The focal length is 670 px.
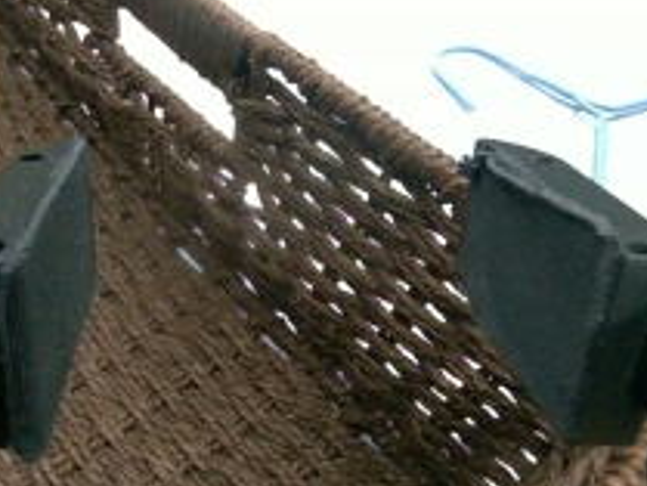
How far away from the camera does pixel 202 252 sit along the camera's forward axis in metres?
0.278

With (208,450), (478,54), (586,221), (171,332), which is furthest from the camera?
(478,54)

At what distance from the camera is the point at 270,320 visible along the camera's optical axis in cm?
26.3

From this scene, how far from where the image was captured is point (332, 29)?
41.3 centimetres

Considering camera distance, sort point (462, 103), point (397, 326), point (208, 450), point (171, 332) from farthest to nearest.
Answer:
point (462, 103)
point (171, 332)
point (208, 450)
point (397, 326)

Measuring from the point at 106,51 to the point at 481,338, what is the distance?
0.618 feet

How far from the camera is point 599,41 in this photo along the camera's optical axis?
1.491ft

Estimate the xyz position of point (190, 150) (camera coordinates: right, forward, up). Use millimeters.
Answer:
(-51, 252, 35)

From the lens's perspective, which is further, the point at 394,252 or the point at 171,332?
the point at 171,332

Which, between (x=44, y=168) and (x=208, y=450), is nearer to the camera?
(x=44, y=168)

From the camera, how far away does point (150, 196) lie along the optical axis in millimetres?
292

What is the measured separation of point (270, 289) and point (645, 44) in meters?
0.339

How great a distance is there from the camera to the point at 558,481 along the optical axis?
6.01 inches

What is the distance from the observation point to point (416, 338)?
0.676 feet

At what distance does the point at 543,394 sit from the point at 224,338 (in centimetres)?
17.7

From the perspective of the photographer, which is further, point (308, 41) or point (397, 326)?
point (308, 41)

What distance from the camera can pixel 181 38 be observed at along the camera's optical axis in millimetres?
228

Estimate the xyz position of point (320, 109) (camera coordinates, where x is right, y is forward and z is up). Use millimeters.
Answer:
(-1, 198, 39)

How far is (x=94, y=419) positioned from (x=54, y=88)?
17.7cm

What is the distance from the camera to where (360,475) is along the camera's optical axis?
237mm

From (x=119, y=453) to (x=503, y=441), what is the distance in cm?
12.3

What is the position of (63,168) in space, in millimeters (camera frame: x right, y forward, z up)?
(-38, 95, 11)

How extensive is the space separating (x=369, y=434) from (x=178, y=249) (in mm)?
109
